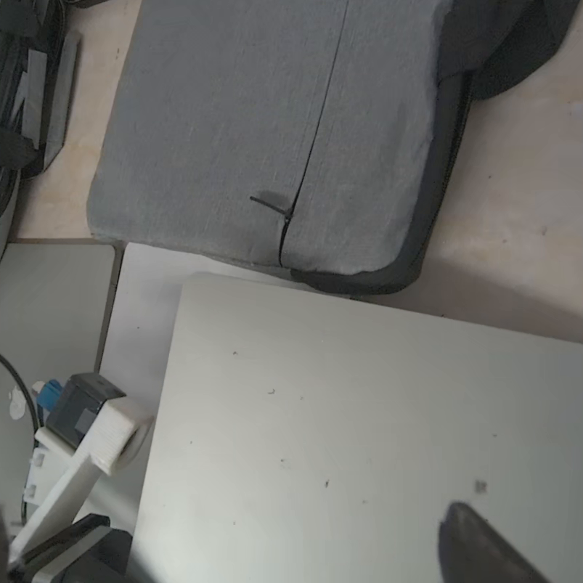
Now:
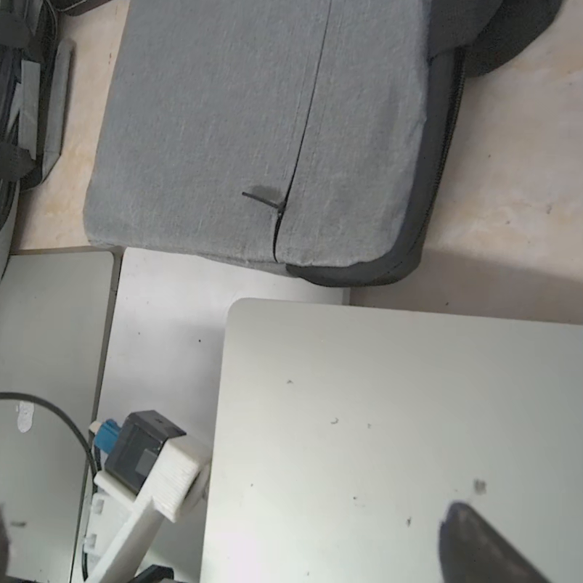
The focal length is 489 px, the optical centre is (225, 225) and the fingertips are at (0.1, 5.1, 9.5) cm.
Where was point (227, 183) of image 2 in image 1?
[235, 186]
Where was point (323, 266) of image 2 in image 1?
[327, 273]
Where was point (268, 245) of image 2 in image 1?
[274, 249]
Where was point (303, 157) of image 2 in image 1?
[311, 167]
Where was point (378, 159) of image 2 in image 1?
[385, 173]
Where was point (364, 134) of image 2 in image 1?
[372, 148]
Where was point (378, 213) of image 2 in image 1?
[383, 225]
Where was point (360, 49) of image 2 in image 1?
[371, 65]
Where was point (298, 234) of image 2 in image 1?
[304, 241]
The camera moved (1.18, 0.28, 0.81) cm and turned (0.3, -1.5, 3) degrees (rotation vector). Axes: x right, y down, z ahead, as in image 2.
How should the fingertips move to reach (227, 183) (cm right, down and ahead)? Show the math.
Match in image 1: (235, 186)
Lens distortion: small
Without the rotation = (235, 186) rotated by (-0.3, 1.5, -3) degrees = (246, 188)
Disparity in x = 246 − 227 = 19 px
Pixels from centre = 246 − 225 = 21 px
Depth = (focal length × move right − pixels from centre × move ahead) ÷ disparity = (489 × 1.18 − 21 × 0.81) ÷ 19 = (577.02 − 17.01) ÷ 19 = 560.01 ÷ 19 = 29.5 cm
Right of the camera = (x − centre x) × depth ÷ focal length = (227 − 225) × 29.5 ÷ 489 = 0.1 cm
Down from the camera = (y − centre y) × depth ÷ focal length = (183 − 225) × 29.5 ÷ 489 = -2.5 cm
Offset = (right, down, depth) − fingertips = (0.1, -2.5, 29.5) − (0.1, 5.1, 9.5) = (0.0, -7.6, 20.0) cm
Between the fingers? no
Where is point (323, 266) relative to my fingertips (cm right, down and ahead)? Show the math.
Match in image 1: (327, 273)
Lens distortion: small
Without the rotation = (327, 273) rotated by (-0.3, 1.5, -3) degrees = (343, 270)
Disparity in x = 343 − 323 = 20 px
Pixels from centre = 343 − 225 = 118 px
Depth = (focal length × move right − pixels from centre × move ahead) ÷ disparity = (489 × 1.18 − 118 × 0.81) ÷ 20 = (577.02 − 95.58) ÷ 20 = 481.44 ÷ 20 = 24.1 cm
Right of the camera = (x − centre x) × depth ÷ focal length = (323 − 225) × 24.1 ÷ 489 = 4.8 cm
Down from the camera = (y − centre y) × depth ÷ focal length = (266 − 225) × 24.1 ÷ 489 = 2.0 cm
Offset = (right, down, depth) − fingertips = (4.8, 2.0, 24.1) − (0.1, 5.1, 9.5) = (4.7, -3.1, 14.6) cm
Between the fingers? no
